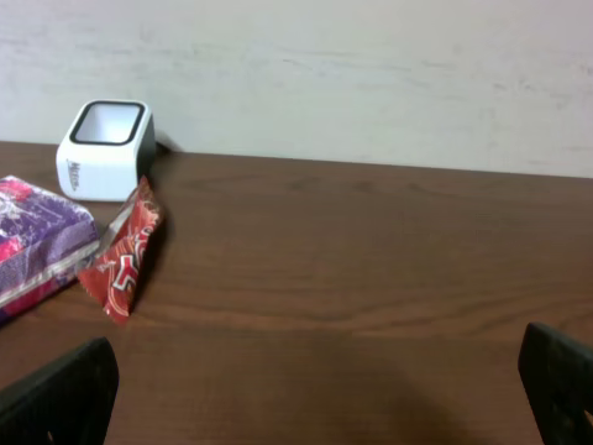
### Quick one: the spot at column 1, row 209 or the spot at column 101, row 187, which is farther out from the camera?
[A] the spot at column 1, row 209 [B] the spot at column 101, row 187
[B]

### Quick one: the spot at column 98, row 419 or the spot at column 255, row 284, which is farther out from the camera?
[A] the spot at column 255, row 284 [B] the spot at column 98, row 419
[A]

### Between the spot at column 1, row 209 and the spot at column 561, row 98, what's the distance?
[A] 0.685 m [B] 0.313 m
[A]

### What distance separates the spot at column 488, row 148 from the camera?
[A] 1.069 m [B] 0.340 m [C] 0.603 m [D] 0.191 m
[C]

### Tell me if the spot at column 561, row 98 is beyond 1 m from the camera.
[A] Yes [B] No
[B]

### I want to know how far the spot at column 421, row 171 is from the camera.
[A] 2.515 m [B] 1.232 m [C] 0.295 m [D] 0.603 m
[D]

